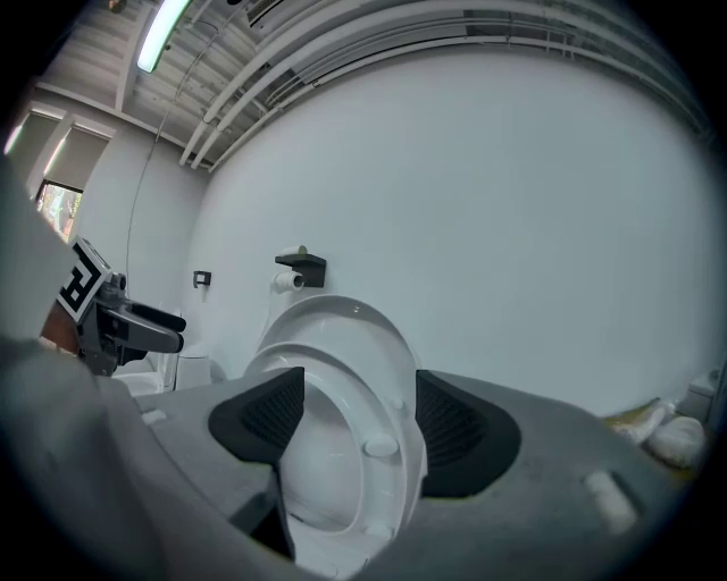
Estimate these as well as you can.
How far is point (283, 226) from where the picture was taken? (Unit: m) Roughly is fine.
Looks like 0.70 m.

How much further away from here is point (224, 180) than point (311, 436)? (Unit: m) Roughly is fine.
Just about 1.02 m.

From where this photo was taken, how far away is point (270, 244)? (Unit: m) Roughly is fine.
About 0.73 m from the camera.

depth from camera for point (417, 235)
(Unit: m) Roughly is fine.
It's roughly 0.45 m from the lens.

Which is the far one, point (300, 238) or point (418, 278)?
Point (300, 238) is the farther one.

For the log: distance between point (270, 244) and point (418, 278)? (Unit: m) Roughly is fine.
About 0.66 m, straight-line.

